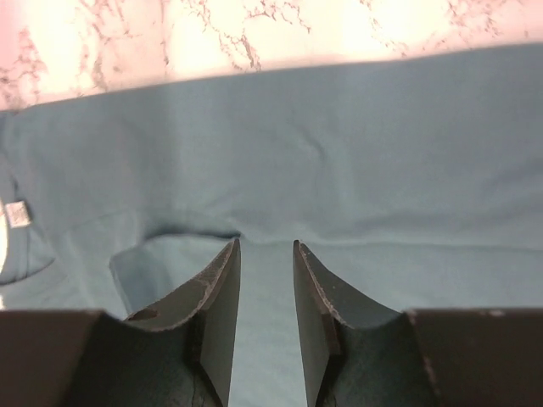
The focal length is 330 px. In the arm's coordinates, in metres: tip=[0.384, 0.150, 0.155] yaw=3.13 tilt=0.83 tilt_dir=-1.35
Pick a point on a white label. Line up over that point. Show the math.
White label: pixel (18, 216)
Going straight down, the gripper lands at: (306, 218)
Error right in the picture ≈ -0.308 m
Error up in the picture ≈ -0.005 m
Picture right, in the arm's axes = (cos(yaw), sin(yaw)) = (cos(3.13), sin(3.13)) = (-1.000, 0.012)
Picture up, in the arm's axes = (-sin(yaw), cos(yaw)) = (-0.012, -1.000)
Move = error right × picture right + error up × picture up = -0.308 × (-1.000, 0.012) + (-0.005) × (-0.012, -1.000) = (0.308, 0.001) m
New position = tip + move = (0.384, 0.150) + (0.308, 0.001) = (0.692, 0.151) m
Distance to move = √(0.308² + 0.001²) = 0.308 m
Lined up already (within 0.02 m)? 0.308 ≥ 0.02, so no
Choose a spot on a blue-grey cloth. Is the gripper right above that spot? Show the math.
Blue-grey cloth: pixel (402, 165)
Going straight down, the gripper lands at: (306, 218)
Error right in the picture ≈ 0.077 m
Error up in the picture ≈ 0.043 m
Picture right, in the arm's axes = (cos(yaw), sin(yaw)) = (cos(3.13), sin(3.13)) = (-1.000, 0.012)
Picture up, in the arm's axes = (-sin(yaw), cos(yaw)) = (-0.012, -1.000)
Move = error right × picture right + error up × picture up = 0.077 × (-1.000, 0.012) + 0.043 × (-0.012, -1.000) = (-0.078, -0.042) m
New position = tip + move = (0.384, 0.150) + (-0.078, -0.042) = (0.306, 0.108) m
Distance to move = √((-0.078)² + (-0.042)²) = 0.089 m
Lined up (within 0.02 m)? 0.089 ≥ 0.02, so no
